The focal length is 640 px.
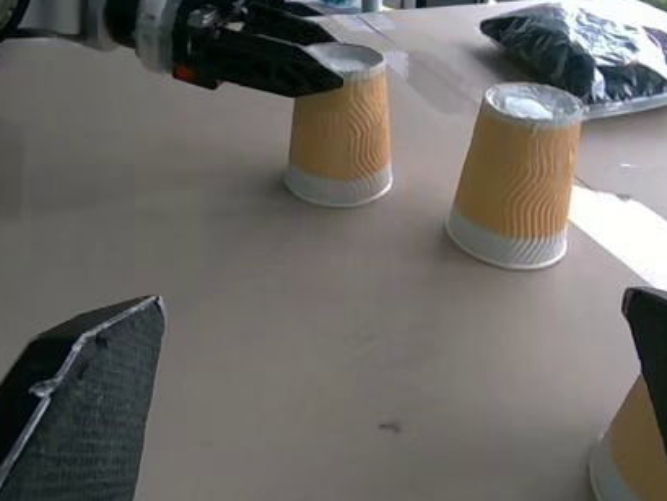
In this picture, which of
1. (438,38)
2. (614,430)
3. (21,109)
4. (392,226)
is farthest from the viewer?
(438,38)

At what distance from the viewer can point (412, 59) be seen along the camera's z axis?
612 mm

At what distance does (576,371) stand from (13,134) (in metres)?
0.410

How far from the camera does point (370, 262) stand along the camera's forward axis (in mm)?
357

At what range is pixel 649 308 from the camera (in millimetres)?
94

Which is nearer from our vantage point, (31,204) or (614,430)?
(614,430)

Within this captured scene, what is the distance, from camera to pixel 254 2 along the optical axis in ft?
1.248

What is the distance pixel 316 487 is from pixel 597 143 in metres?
0.361

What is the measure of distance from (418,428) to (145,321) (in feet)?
0.635

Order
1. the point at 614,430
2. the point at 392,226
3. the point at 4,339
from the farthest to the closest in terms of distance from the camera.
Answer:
the point at 392,226 → the point at 4,339 → the point at 614,430

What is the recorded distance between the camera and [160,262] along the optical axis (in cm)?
34.9

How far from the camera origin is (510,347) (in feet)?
1.007

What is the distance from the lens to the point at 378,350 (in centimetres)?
30.2

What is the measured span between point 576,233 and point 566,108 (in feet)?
0.308

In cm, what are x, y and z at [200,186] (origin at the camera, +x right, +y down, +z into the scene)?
(-8.5, -4.1, 41.4)

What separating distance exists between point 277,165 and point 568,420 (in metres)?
0.254

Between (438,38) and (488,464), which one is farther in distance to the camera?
(438,38)

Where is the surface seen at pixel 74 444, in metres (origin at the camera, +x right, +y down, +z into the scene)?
(-0.028, 0.021, 0.070)

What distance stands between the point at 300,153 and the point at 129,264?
0.123m

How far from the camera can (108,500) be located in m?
0.079

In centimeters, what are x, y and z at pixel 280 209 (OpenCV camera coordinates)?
(-3.3, -2.6, 39.6)

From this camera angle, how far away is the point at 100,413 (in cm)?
7.7

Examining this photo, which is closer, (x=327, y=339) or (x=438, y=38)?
(x=327, y=339)
